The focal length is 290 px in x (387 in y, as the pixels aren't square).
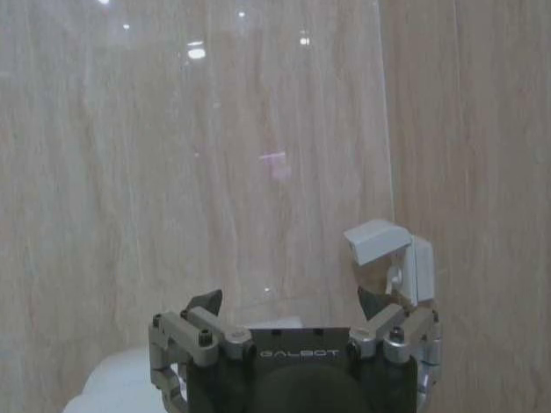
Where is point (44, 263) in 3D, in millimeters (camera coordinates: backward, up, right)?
(-644, -97, -523)

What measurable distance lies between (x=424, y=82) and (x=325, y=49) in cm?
24.4

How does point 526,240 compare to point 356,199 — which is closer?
point 526,240

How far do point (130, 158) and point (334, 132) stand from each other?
1.578 feet

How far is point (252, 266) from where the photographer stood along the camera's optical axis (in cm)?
69.0

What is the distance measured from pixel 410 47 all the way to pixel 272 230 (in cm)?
41.7

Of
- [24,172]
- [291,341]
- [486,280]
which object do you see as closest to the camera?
[291,341]

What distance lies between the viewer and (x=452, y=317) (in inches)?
20.45

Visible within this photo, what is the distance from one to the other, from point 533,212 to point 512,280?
0.264 feet

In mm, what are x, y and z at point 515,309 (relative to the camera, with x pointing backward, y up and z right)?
(-378, -106, 328)

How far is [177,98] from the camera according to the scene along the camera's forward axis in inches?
26.33

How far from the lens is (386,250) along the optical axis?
1.824 feet

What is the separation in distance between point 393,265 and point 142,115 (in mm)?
624

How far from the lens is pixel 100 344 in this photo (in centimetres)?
65.6

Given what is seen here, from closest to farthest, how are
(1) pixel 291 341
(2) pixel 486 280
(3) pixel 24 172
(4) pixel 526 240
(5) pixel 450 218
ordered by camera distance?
1. (1) pixel 291 341
2. (4) pixel 526 240
3. (2) pixel 486 280
4. (5) pixel 450 218
5. (3) pixel 24 172

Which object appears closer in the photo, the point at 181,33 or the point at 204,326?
the point at 204,326

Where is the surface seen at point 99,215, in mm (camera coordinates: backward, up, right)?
(-657, -16, -405)

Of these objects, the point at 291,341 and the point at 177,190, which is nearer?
the point at 291,341

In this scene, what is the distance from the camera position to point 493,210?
0.399 meters

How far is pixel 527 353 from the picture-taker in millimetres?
365

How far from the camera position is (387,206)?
0.680 m

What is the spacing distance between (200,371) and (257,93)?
613 millimetres

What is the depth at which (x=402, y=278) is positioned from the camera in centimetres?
58.5
